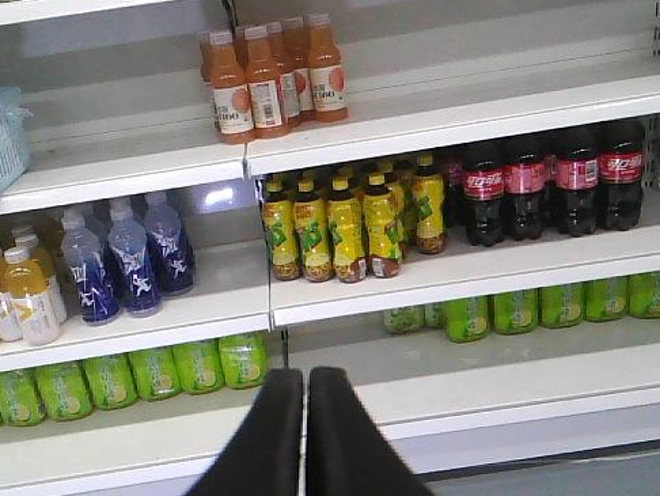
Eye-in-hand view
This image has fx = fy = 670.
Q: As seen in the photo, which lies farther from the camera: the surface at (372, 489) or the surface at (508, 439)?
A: The surface at (508, 439)
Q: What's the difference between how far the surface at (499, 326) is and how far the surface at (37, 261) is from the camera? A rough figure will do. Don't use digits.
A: Twenty-nine centimetres
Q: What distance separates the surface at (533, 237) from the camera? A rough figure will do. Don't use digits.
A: One hundred thirty-eight centimetres
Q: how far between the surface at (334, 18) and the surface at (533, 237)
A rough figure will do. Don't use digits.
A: Sixty-one centimetres
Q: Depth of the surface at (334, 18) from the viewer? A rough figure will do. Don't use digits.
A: One hundred forty centimetres
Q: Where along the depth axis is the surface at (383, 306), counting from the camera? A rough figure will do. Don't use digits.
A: One hundred twenty-six centimetres
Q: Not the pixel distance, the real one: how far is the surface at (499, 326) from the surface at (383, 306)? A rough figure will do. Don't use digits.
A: Forty centimetres
